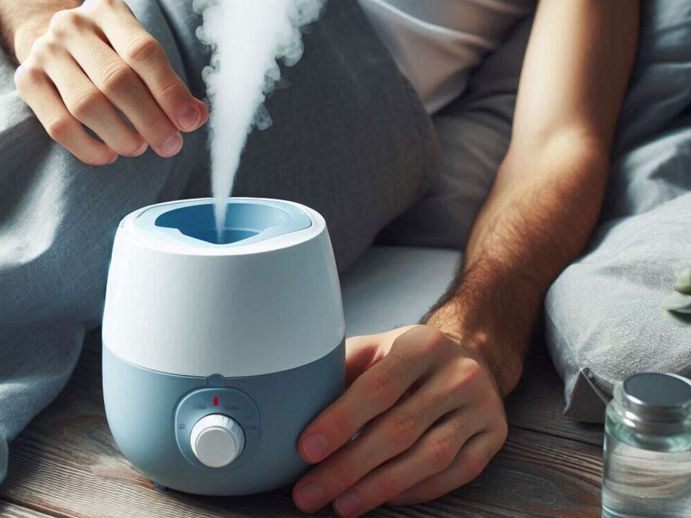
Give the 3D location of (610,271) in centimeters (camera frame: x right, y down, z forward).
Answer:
(28, 1, 93)

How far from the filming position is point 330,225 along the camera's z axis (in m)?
1.02

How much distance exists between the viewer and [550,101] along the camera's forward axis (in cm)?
128

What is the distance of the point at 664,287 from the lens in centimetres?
89

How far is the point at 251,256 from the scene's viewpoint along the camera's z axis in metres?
0.61

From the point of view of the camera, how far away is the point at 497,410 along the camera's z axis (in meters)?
0.75

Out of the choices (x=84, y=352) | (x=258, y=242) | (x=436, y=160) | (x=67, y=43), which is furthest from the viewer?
(x=436, y=160)

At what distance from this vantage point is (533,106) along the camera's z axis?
1291mm

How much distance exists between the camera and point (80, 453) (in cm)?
78

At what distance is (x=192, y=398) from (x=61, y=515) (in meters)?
0.17

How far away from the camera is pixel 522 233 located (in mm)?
1106

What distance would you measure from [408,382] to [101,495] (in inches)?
10.6

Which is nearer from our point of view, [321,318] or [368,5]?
[321,318]

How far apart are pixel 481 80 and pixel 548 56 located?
0.47 ft

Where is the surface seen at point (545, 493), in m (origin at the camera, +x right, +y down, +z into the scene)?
(0.17, 0.20, 0.74)

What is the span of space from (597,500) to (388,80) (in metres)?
0.57

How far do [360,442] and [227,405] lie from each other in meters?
0.12

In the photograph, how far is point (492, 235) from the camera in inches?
43.8

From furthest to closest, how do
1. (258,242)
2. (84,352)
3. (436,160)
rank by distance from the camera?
1. (436,160)
2. (84,352)
3. (258,242)

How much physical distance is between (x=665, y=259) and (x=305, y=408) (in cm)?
46

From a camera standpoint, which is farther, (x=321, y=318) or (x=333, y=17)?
(x=333, y=17)

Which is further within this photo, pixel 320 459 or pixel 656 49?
pixel 656 49

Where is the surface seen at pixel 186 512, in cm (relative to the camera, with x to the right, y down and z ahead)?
(-13, 20, 69)
